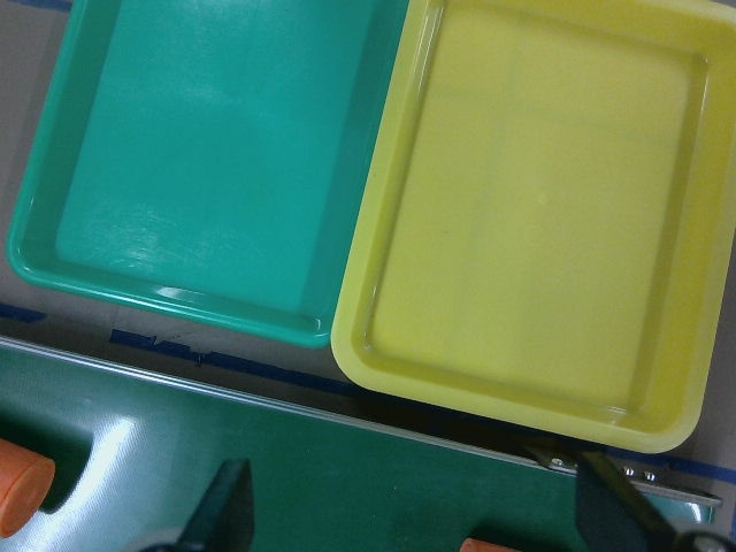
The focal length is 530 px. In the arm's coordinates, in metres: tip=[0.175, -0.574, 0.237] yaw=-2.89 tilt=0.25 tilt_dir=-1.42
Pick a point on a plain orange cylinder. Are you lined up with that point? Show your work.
Plain orange cylinder: pixel (27, 472)
Spot straight below the gripper: (381, 397)
Offset right in the image ≈ -0.200 m
Offset up in the image ≈ -0.028 m
Image right, in the arm's axes = (cos(yaw), sin(yaw)) = (cos(-2.89), sin(-2.89)) = (-0.969, -0.249)
Image up, in the arm's axes = (-sin(yaw), cos(yaw)) = (0.249, -0.969)
Move = offset right × image right + offset up × image up = -0.200 × (-0.969, -0.249) + (-0.028) × (0.249, -0.969) = (0.187, 0.077) m
Goal = tip + move = (0.175, -0.574) + (0.187, 0.077) = (0.362, -0.497) m
Distance to move = √(0.187² + 0.077²) = 0.202 m
Lined up (within 0.02 m)? 0.202 ≥ 0.02, so no
